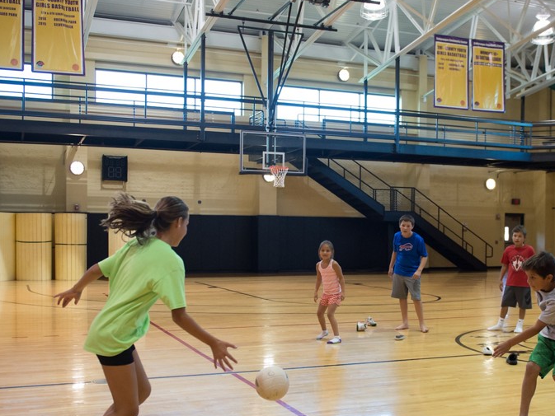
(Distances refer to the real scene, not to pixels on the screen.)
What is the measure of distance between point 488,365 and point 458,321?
3.71m

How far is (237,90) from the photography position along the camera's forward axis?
23.4 m

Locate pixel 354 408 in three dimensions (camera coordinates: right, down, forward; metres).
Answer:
(0.62, 1.62, 5.19)

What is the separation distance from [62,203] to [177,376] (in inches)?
654

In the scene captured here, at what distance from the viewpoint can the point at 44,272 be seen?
1928 cm

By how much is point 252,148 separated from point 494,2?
8.30m

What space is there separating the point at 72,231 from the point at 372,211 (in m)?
9.90

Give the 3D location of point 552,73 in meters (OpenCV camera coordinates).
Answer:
(9.07, -4.42, 21.77)

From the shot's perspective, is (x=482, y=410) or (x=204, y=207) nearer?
(x=482, y=410)

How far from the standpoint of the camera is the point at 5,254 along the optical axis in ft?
62.4

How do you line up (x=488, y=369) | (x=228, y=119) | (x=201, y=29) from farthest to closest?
(x=228, y=119) > (x=201, y=29) > (x=488, y=369)

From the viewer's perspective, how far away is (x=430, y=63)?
2533 cm

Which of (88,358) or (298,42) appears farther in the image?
(298,42)

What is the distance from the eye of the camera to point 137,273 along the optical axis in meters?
3.48

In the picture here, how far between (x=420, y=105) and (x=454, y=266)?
6.33 m

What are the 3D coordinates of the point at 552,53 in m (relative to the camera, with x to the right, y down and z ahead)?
(9.34, -5.23, 22.39)

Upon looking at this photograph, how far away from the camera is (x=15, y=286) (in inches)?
682

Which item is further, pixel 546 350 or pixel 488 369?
pixel 488 369

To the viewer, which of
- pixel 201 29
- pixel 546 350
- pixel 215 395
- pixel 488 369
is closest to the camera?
pixel 546 350

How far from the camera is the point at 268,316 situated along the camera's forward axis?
11.3m

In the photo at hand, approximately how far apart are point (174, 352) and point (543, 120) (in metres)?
21.7

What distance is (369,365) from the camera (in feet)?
23.1

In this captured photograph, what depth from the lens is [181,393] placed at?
5784mm
